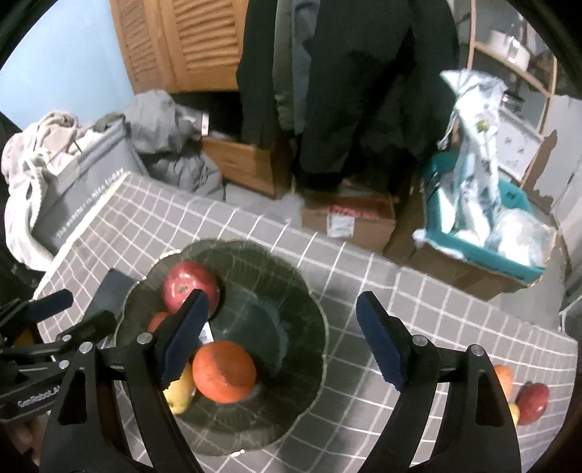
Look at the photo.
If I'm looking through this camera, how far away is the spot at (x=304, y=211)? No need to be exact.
0.63 metres.
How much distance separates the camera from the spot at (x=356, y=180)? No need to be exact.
0.74 metres.
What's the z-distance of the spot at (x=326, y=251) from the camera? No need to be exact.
0.28 metres.
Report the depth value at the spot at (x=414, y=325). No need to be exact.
0.21 metres.
